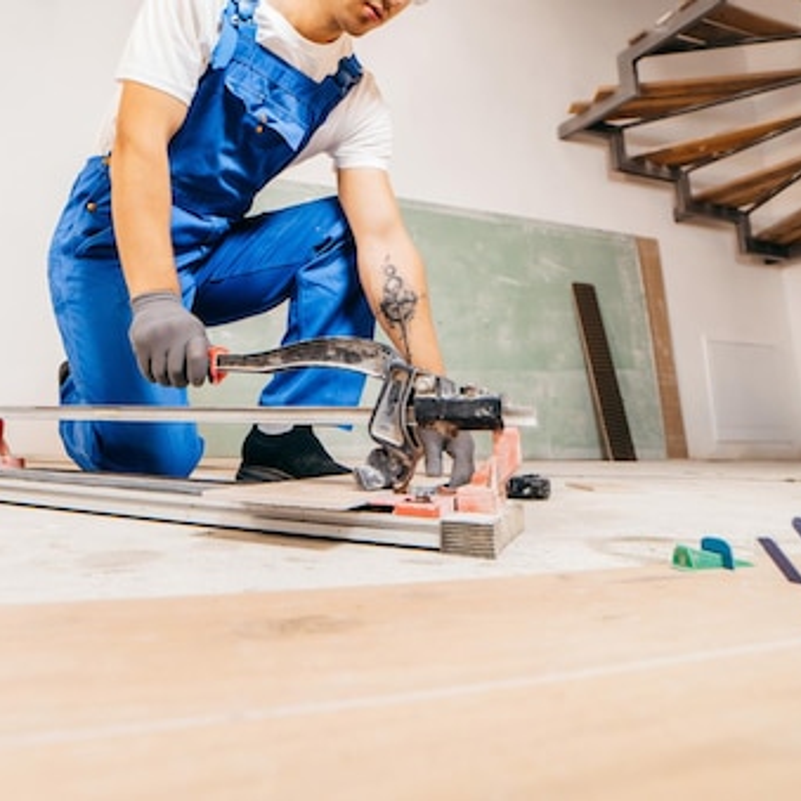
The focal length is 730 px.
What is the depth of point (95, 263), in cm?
105.5
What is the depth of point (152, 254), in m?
0.829
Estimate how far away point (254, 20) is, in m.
0.929
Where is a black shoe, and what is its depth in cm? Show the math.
Pixel: (284, 457)
Edge pixels: (244, 457), (350, 471)
Apparent size = √((350 - 244)² + (471 - 457)²) = 107 px
True size ≈ 15.3 cm
Distance = focal length · true size / apparent size = 730 · 15.3 / 107 = 104.4 cm
